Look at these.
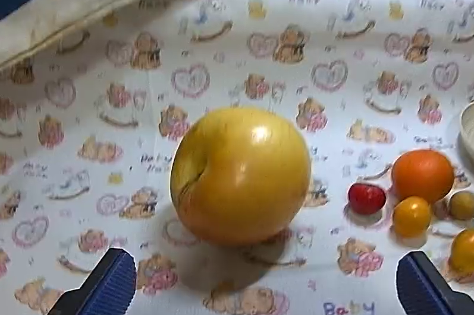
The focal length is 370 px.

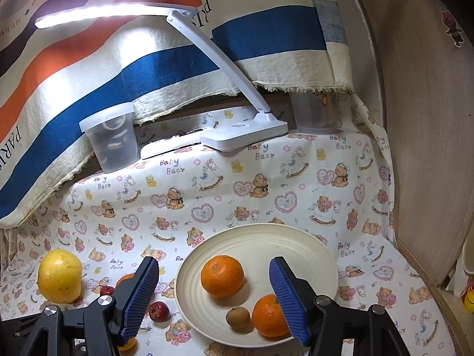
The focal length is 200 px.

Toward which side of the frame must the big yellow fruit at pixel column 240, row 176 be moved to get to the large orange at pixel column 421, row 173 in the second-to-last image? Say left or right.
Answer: Right.
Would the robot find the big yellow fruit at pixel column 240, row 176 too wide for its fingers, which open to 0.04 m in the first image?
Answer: Yes.
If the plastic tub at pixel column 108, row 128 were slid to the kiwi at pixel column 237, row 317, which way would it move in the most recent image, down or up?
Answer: Down.
